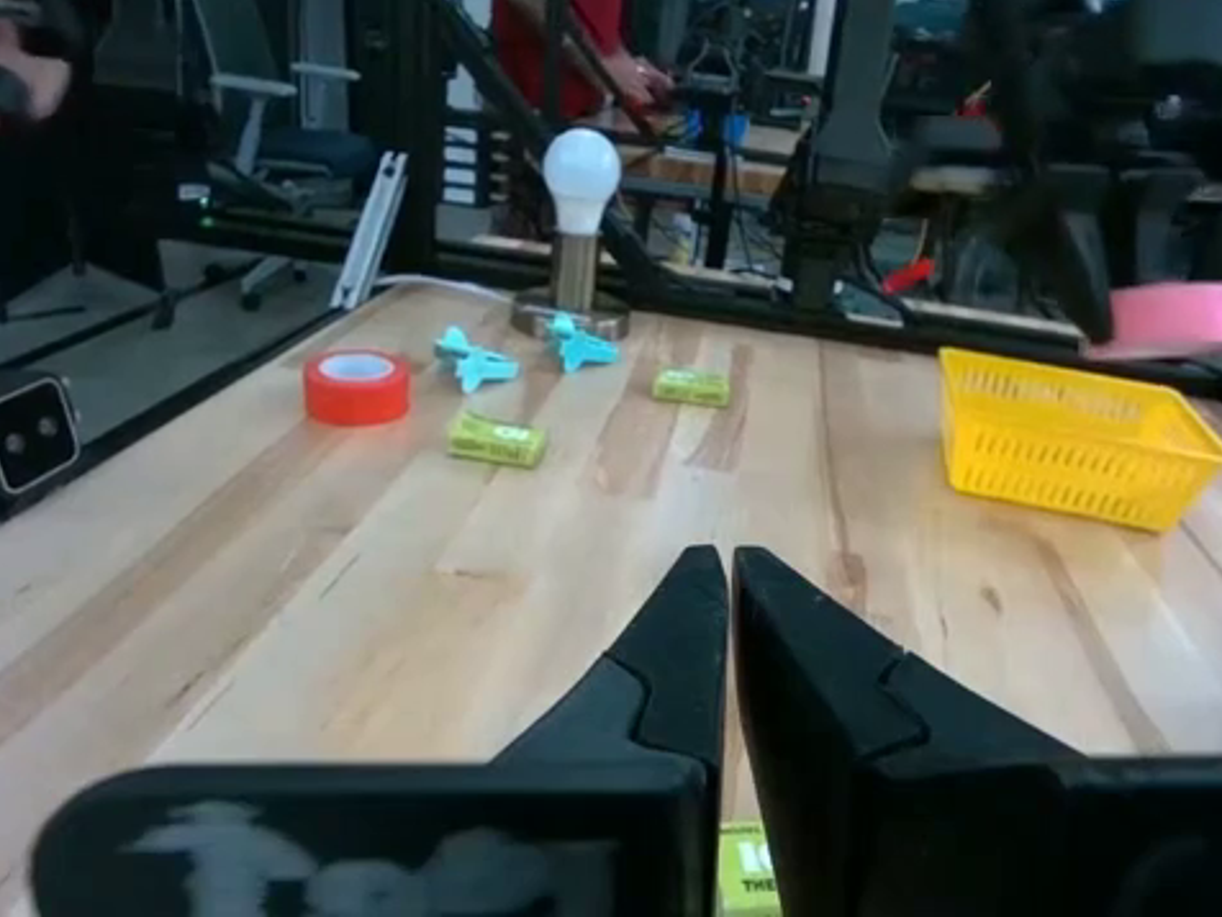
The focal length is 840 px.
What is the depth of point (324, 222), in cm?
77.7
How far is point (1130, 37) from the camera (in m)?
0.335
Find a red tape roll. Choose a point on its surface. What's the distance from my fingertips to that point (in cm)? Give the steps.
Where the fingertips would meet: pixel (743, 591), depth ≈ 10.9 cm
Red tape roll: pixel (355, 378), depth ≈ 48.5 cm
Ahead = object depth - fingertip depth = 48.5 - 10.9 = 37.6 cm
Right of the fingertips ≈ -18.8 cm
Down from the fingertips ≈ -5.9 cm
Total distance = √(ahead² + right² + down²) = √(37.6² + (-18.8)² + (-5.9)²) = 42.5 cm
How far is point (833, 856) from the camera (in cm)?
6.9
